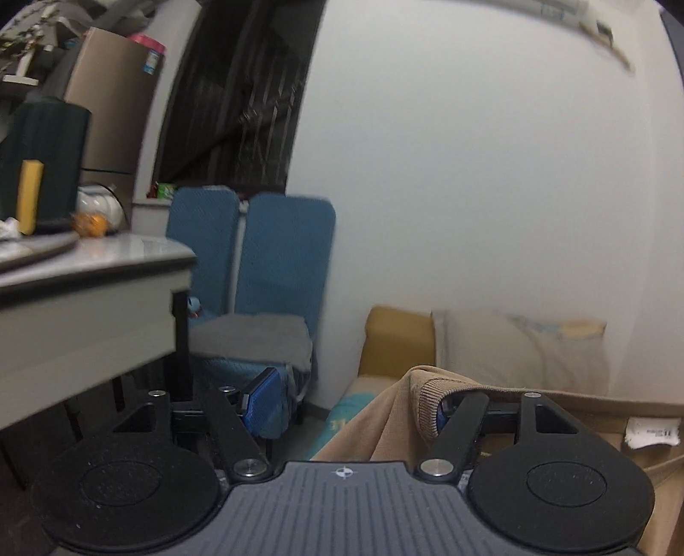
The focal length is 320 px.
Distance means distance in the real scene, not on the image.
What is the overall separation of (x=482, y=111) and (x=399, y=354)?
919 mm

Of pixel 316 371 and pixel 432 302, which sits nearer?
pixel 432 302

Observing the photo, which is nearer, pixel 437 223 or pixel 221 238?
pixel 437 223

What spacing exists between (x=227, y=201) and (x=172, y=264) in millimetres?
798

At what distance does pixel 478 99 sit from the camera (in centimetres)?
92.9

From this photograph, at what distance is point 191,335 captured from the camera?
2.947 ft

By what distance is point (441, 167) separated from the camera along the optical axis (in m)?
1.019

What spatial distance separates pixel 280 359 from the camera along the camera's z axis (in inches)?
34.51

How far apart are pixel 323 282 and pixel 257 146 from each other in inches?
28.18

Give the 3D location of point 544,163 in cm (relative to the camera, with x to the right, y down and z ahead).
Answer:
(72.4, -48.9, 90.8)

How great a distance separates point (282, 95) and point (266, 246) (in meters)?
0.725

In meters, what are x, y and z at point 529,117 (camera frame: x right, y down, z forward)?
(0.684, -0.669, 0.887)

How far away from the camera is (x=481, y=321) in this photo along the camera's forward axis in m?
0.910

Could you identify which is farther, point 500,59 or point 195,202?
point 195,202

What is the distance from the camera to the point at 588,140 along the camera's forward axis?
828mm

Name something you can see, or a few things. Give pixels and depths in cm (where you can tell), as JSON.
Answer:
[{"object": "table", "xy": [86, 300], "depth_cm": 34.6}, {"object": "tan sweater", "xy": [385, 424]}, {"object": "blue chairs", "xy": [282, 257], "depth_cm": 118.1}]

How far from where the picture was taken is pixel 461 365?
871 millimetres

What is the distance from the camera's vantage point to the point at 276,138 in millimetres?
1259
